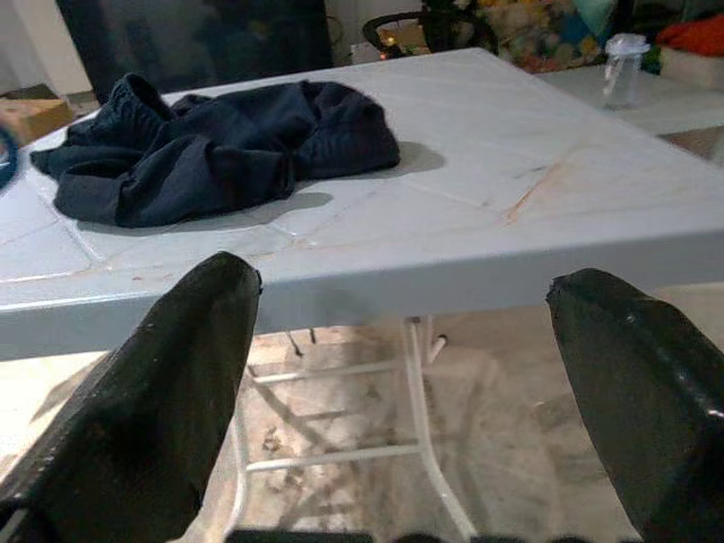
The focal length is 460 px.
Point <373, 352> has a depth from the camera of 1210 millimeters.
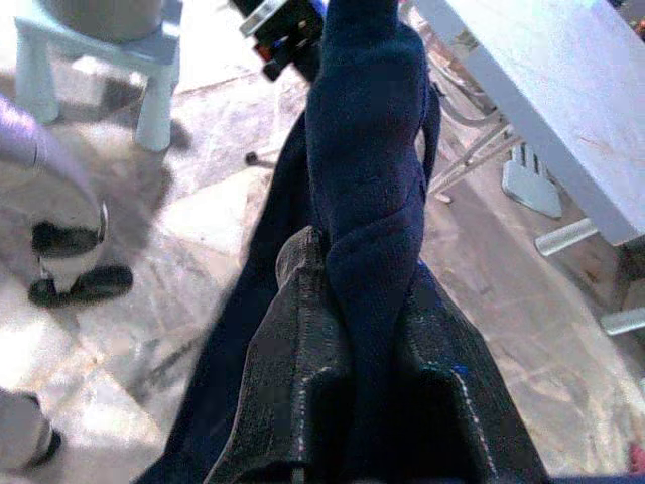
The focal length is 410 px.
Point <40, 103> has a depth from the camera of 939 millimeters.
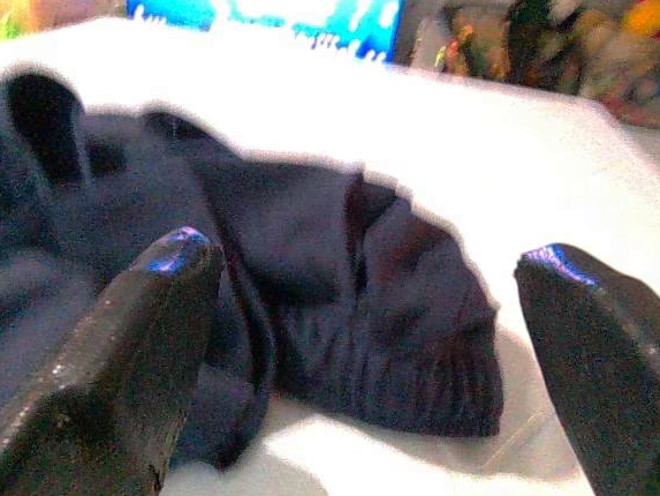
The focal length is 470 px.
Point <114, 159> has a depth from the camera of 211 millimeters.
